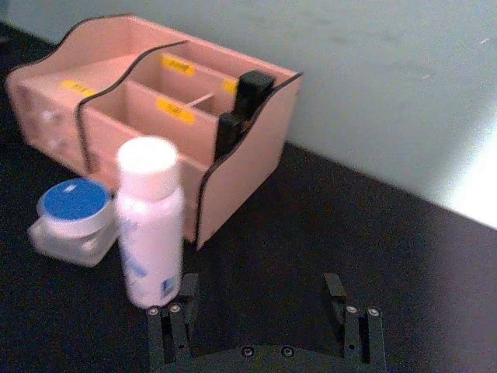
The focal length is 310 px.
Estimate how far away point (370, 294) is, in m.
0.306
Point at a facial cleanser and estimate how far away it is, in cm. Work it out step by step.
Position in the image: (150, 224)
Opposite edges: (117, 222), (183, 222)
Size in pixels = 183 − 117 = 66 px
True size ≈ 4.2 cm
Depth = focal length × true size / size in pixels = 310 × 4.2 / 66 = 19.7 cm
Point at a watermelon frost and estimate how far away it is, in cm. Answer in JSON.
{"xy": [74, 214], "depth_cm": 24.8}
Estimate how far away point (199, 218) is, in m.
0.278
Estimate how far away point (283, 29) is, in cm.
43.2
